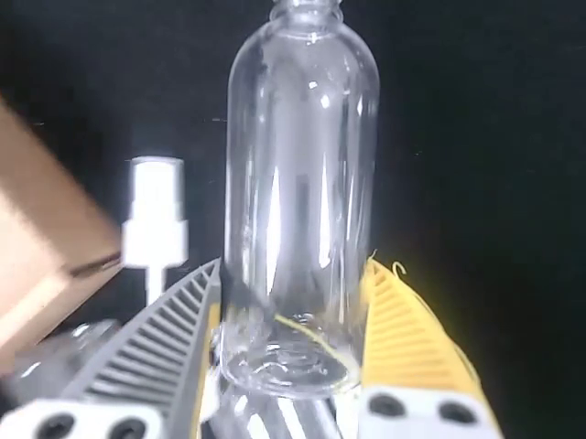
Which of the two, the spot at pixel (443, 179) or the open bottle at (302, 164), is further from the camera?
the spot at pixel (443, 179)

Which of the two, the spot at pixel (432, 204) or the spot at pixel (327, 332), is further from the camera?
the spot at pixel (432, 204)

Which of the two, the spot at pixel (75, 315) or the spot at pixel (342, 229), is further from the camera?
the spot at pixel (75, 315)

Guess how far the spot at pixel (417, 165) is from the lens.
16.9 cm

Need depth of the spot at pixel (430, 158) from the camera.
16.8 cm

